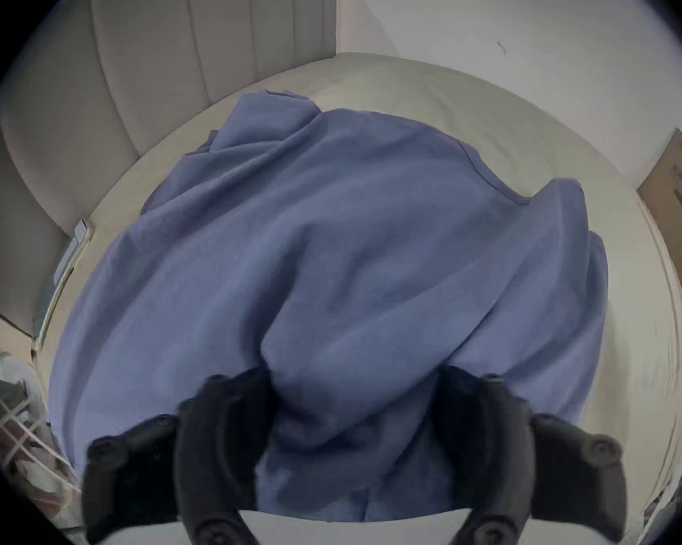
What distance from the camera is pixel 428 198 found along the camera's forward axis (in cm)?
17.5

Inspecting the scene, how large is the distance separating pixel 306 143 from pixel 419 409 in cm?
24.0

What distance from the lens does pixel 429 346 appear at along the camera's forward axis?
119 millimetres

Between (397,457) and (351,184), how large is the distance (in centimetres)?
19.5

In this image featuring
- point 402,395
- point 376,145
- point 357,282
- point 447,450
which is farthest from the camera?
point 376,145

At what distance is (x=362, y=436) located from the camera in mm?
105

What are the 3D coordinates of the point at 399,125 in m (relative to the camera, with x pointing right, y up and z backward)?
(0.065, 0.168, -0.216)

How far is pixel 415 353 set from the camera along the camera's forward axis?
0.382ft

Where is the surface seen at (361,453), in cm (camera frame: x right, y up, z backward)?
(1.0, -10.1, -9.8)

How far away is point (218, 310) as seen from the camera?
0.130m

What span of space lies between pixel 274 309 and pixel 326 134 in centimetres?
18.3

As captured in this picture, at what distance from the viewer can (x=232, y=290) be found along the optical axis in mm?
135

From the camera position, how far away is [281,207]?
167 mm

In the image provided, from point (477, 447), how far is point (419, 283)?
10.4 cm

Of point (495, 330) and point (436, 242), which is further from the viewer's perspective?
point (436, 242)

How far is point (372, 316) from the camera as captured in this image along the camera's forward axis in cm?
13.2

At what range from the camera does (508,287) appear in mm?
139

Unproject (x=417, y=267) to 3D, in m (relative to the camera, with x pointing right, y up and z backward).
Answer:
(0.053, 0.004, -0.149)

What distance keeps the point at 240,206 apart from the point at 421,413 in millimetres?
200

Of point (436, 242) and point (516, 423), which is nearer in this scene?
point (516, 423)

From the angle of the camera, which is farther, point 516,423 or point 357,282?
point 357,282

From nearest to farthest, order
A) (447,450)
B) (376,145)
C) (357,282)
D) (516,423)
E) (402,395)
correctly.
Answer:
(516,423) < (447,450) < (402,395) < (357,282) < (376,145)

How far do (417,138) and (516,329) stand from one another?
21.3 cm
